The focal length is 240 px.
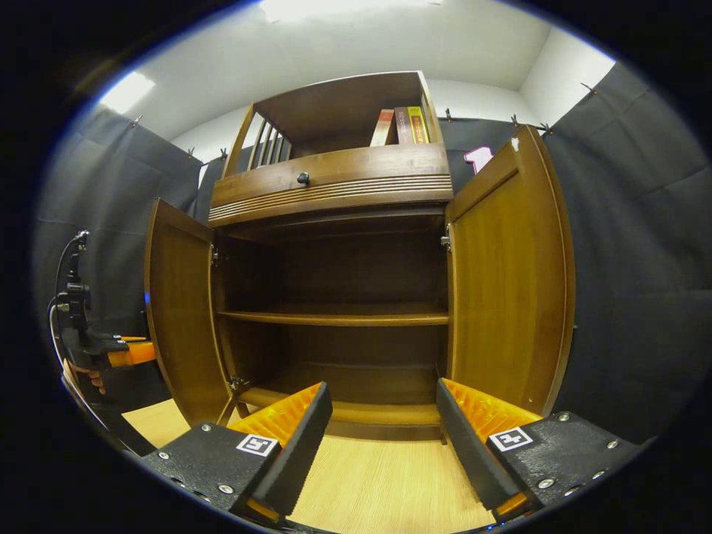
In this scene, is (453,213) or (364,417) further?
(364,417)

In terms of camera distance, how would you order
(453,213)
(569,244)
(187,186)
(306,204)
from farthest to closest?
(187,186) → (306,204) → (453,213) → (569,244)

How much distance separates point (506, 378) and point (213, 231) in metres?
0.66

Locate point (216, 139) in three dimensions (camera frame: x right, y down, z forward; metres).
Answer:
(-1.211, -1.226, 1.488)

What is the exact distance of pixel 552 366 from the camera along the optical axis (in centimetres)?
10.6

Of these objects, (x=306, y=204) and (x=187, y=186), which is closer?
(x=306, y=204)

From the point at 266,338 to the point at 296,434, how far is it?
715mm

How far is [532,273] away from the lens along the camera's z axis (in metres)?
0.15

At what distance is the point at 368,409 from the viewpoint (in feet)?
1.61

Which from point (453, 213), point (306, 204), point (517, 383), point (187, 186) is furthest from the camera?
point (187, 186)

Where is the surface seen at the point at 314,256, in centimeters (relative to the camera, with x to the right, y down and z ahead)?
(-15.6, -4.5, 87.4)

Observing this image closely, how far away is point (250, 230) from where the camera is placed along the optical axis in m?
0.53

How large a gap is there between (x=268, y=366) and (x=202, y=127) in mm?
2464

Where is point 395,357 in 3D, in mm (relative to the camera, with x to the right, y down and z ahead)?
(140, 370, 794)

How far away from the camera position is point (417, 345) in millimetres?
787

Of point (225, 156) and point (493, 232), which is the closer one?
point (493, 232)

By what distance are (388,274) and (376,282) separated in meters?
0.05

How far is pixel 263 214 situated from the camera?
47.2 centimetres

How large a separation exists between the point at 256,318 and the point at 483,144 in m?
1.19

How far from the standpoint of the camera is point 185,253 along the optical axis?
1.388 feet

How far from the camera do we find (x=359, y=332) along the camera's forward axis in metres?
0.82

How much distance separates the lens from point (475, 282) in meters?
0.30

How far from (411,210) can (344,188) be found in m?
0.14
